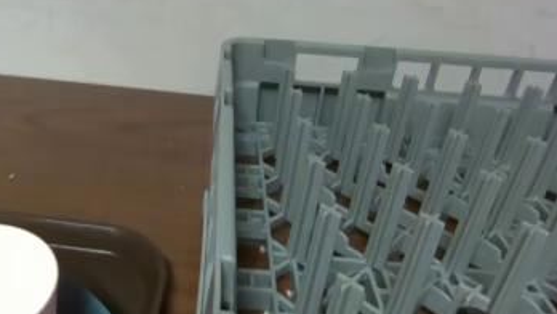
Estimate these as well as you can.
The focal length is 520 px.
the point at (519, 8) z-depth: 22.5 inches
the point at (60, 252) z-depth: 13.4 inches
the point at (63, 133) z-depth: 19.2 inches
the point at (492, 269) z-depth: 14.9 inches
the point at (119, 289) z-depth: 12.6 inches
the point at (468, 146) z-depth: 20.4 inches
